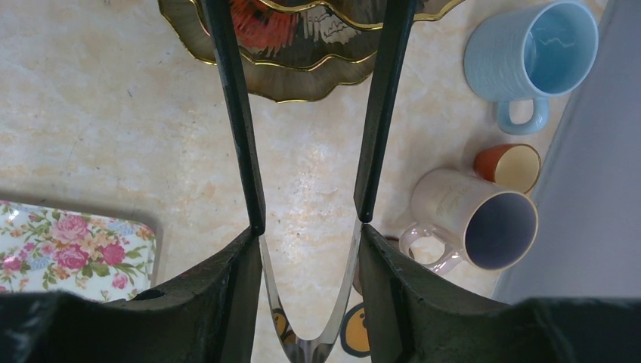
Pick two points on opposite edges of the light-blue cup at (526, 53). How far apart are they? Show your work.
True size ~ 11.9 cm
Opposite edges: (487, 20), (571, 91)
Apparent size = sqrt((571 - 487)**2 + (91 - 20)**2) = 110 px
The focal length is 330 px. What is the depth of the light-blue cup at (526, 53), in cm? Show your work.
Depth = focal length * true size / apparent size = 330 * 11.9 / 110 = 35.7 cm
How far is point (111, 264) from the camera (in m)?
0.36
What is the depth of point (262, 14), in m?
0.31
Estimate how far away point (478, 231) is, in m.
0.38
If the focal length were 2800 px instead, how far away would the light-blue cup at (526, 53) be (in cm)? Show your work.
Depth = focal length * true size / apparent size = 2800 * 11.9 / 110 = 302.9 cm
